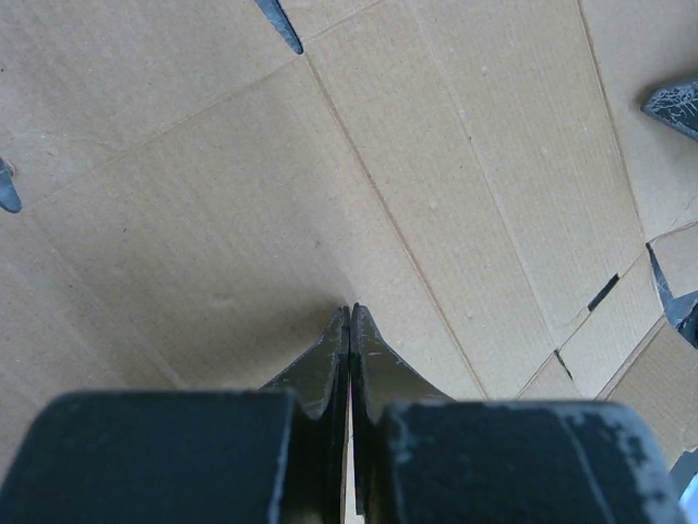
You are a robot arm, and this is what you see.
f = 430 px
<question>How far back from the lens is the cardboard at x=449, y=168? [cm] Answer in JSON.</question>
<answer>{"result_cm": 17.0}</answer>
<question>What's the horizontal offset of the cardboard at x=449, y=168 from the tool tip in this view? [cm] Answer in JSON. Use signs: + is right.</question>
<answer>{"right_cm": 4.0}</answer>
